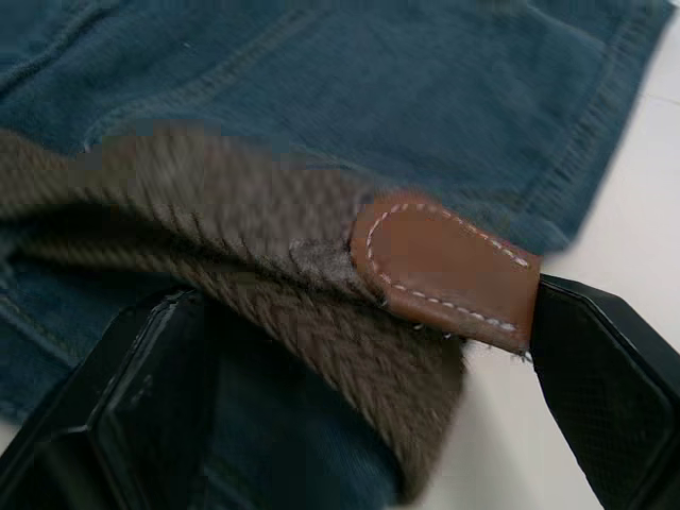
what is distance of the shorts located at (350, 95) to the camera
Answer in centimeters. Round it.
about 17 centimeters

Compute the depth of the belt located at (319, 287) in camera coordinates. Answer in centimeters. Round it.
about 8 centimeters

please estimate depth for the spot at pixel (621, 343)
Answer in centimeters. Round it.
about 6 centimeters

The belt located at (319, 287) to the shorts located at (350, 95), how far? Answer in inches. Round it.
about 5 inches

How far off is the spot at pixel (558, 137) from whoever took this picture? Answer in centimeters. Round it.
about 18 centimeters

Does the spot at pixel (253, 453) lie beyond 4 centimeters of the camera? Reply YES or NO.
YES

